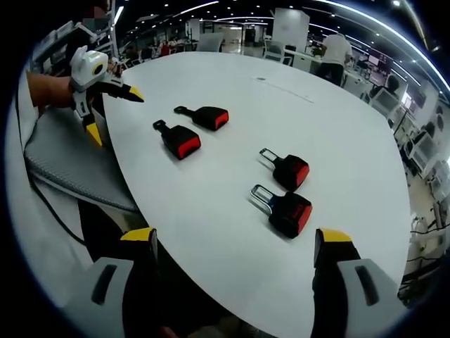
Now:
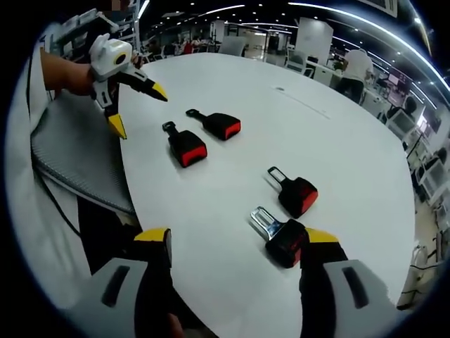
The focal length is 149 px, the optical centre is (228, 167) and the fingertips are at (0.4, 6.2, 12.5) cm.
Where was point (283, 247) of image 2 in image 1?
[285, 218]
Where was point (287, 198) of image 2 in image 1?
[281, 175]
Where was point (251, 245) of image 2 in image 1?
[254, 220]
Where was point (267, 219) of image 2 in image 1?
[266, 195]
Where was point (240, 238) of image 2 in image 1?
[242, 215]
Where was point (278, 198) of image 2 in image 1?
[272, 175]
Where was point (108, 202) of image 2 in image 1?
[111, 202]
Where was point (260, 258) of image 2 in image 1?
[265, 231]
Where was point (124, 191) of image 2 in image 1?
[124, 191]
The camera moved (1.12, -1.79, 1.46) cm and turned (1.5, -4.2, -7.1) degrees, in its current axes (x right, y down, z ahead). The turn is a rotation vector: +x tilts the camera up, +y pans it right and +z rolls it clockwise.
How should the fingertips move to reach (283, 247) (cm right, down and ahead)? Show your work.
Same point in image 1: (285, 218)
Lens distortion: too large to triangulate
Estimated depth ~ 15.0 cm
Right of the camera ~ 6.5 cm
Down from the camera ~ 9.5 cm
From the fingertips = (right, down, depth) - fingertips = (6.5, 9.5, 15.0) - (0.4, 6.2, 12.5) = (6.1, 3.3, 2.5) cm
If I closed now, would that point be between the fingertips? no
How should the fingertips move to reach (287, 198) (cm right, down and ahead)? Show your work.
Same point in image 1: (281, 175)
Lens distortion: too large to triangulate
Estimated depth ~ 20.2 cm
Right of the camera ~ 8.6 cm
Down from the camera ~ 4.5 cm
From the fingertips = (right, down, depth) - fingertips = (8.6, 4.5, 20.2) - (0.4, 6.2, 12.5) = (8.2, -1.7, 7.7) cm
If I closed now, would that point be between the fingertips? no
